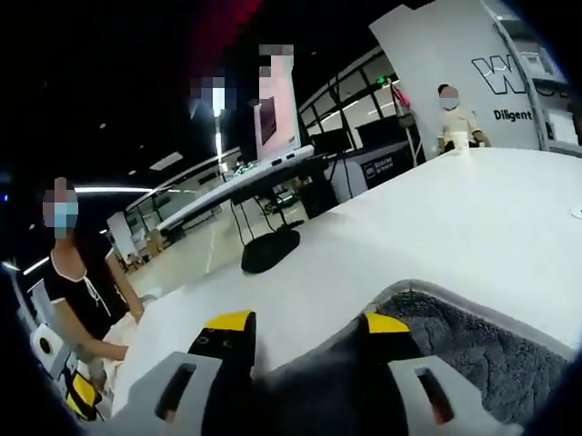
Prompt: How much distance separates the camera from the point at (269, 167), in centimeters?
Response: Roughly 26.2 cm.

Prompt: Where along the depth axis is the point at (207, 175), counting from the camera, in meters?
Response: Somewhere near 5.472 m.

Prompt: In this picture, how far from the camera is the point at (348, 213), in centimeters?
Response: 34.4 cm or so.

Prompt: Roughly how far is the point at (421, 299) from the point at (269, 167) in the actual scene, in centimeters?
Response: Roughly 24.2 cm.

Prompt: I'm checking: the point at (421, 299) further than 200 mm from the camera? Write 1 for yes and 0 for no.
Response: 0

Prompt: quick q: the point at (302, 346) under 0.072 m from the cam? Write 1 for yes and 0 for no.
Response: 0

